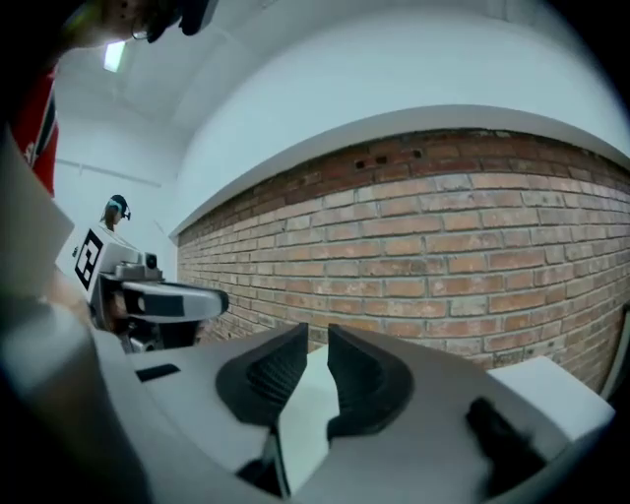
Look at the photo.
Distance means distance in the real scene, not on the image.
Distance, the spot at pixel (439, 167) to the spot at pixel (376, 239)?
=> 0.309m
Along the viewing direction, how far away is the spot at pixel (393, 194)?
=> 0.416m
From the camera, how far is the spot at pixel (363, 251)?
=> 0.450m
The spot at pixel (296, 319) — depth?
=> 0.551m
